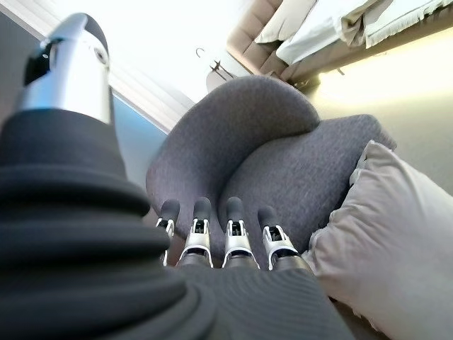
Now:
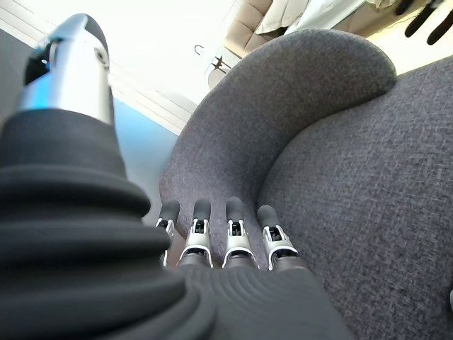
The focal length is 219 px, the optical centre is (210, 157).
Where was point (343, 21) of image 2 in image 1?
[326, 48]
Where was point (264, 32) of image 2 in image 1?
[262, 42]
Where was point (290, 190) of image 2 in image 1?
[239, 190]
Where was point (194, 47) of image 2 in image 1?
[195, 50]
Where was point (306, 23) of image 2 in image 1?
[297, 42]
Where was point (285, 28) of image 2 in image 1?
[281, 42]
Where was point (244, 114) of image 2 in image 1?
[220, 126]
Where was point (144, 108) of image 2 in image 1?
[145, 98]
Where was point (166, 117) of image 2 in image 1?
[164, 110]
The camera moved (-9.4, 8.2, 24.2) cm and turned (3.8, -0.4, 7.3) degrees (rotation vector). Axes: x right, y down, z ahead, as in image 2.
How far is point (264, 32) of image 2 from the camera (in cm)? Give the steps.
Same point in image 1: (262, 42)
Lens distortion: small
Corrected for the turn = (262, 42) rotated by (-3.8, 0.4, -7.3) degrees = (248, 54)
Disparity in y = 54 - 32 = 22 px
Pixels from centre = 54 - 157 = -103 px
Depth = (focal length × move down - pixels from centre × move ahead) / disparity = (219 × 8.2 - (-103) × 24.2) / 22 = (1795.8 - (-2492.6)) / 22 = 4288.4 / 22 = 194.9 cm
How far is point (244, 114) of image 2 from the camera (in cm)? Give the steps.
Same point in image 1: (220, 126)
Lens distortion: small
Corrected for the turn = (220, 126) rotated by (-3.8, 0.4, -7.3) degrees = (218, 140)
Disparity in x = 218 - 244 = -26 px
Pixels from centre = 218 - 210 = 8 px
Depth = (focal length × move right - pixels from centre × move ahead) / disparity = (219 × (-9.4) - 8 × 24.2) / (-26) = (-2058.6 - 193.6) / (-26) = -2252.2 / (-26) = 86.6 cm
